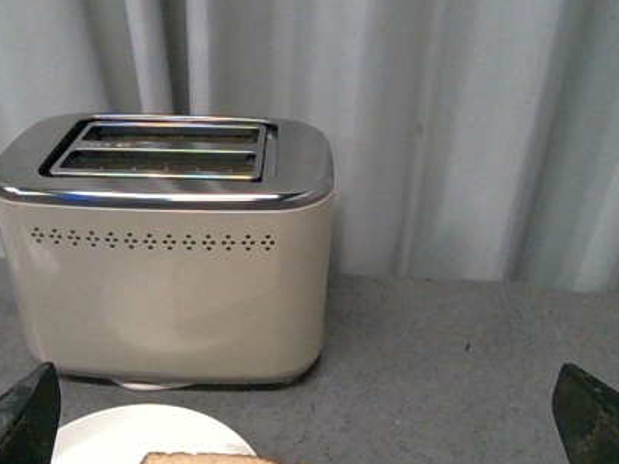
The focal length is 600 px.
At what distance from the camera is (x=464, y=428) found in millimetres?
471

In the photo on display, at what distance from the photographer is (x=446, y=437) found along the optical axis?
46.0 cm

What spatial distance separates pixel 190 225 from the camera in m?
0.40

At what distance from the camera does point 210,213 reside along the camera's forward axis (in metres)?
0.39

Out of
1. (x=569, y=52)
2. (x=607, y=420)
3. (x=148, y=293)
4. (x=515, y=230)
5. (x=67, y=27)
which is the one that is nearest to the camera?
(x=607, y=420)

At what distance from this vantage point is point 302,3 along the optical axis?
1.824 ft

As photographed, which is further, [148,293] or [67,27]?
[67,27]

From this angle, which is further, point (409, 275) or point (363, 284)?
point (409, 275)

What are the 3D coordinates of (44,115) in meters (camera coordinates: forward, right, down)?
(0.552, -0.253, -0.111)

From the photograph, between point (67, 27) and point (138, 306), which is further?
point (67, 27)

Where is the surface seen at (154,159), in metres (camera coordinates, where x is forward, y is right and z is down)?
(0.431, -0.113, -0.053)

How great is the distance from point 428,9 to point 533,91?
0.12 meters

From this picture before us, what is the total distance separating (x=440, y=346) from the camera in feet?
1.82

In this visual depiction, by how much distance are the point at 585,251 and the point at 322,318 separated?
32.3 centimetres

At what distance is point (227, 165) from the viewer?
1.412 feet

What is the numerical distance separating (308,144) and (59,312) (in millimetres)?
230

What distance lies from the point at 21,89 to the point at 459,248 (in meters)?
0.47

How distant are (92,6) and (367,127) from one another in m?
0.28

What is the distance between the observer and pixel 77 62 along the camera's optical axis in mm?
538

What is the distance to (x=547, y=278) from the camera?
69.1cm

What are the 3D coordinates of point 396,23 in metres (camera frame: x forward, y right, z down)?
(0.552, 0.076, -0.186)

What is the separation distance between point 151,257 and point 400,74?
0.31m

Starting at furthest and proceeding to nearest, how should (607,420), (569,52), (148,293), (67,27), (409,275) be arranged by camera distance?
1. (409,275)
2. (569,52)
3. (67,27)
4. (148,293)
5. (607,420)
